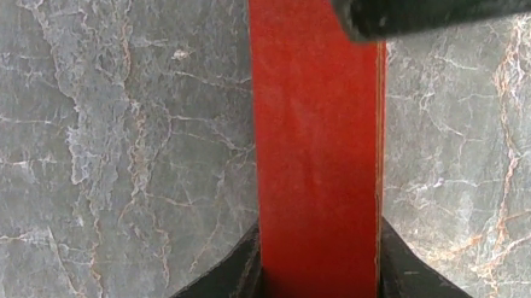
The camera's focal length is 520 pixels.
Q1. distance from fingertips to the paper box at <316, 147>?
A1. 5.8 cm

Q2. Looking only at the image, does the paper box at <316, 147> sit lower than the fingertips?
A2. no

